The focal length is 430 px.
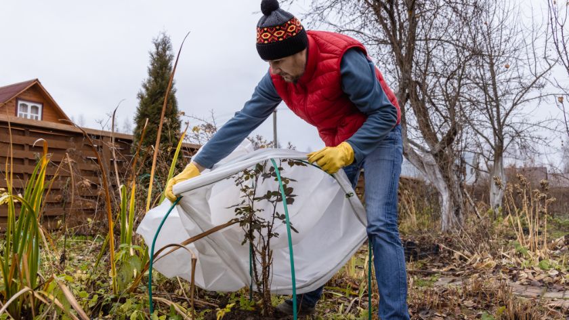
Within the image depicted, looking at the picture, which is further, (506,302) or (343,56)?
(506,302)

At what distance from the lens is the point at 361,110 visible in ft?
5.95

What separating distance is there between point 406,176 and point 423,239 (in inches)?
109

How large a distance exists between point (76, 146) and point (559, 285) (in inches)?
183

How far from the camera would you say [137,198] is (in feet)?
10.8

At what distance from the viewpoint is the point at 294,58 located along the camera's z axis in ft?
5.72

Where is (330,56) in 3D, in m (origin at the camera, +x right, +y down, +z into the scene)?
(0.19, -0.42, 1.76)

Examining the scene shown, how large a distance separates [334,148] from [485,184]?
8045mm

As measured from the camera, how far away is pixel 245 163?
5.30 ft

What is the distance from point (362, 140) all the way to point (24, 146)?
4273 mm

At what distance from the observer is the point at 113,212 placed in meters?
3.86

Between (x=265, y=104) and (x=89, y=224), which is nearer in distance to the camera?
(x=265, y=104)

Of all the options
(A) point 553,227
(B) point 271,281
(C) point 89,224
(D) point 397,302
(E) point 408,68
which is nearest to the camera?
(D) point 397,302

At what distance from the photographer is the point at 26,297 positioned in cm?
180

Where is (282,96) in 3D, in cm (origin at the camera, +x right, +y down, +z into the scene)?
(-1, -29, 201)

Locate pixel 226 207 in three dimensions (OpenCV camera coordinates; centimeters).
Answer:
(-26, 22, 196)

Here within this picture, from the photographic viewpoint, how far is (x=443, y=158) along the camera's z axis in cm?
534

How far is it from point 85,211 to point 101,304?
11.2 feet

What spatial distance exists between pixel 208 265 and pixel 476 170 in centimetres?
576

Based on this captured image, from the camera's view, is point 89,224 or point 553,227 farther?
point 553,227

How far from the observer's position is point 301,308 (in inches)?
83.7

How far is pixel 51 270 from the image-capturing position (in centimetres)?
231

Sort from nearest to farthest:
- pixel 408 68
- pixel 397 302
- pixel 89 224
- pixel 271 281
pixel 397 302, pixel 271 281, pixel 89 224, pixel 408 68
